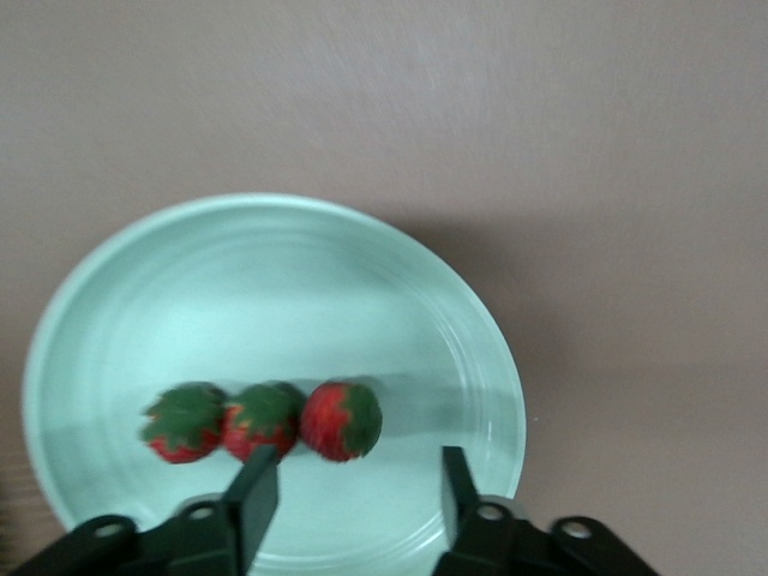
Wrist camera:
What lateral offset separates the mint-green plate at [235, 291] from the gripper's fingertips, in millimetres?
Left 52 millimetres
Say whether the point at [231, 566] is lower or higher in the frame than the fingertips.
Lower
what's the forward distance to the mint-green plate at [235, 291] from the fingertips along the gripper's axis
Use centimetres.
3.2 centimetres
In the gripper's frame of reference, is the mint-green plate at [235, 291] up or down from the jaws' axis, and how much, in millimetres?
Up 61 millimetres
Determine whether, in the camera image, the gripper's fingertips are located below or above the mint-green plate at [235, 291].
Below
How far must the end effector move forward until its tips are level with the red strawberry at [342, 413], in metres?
0.017 metres
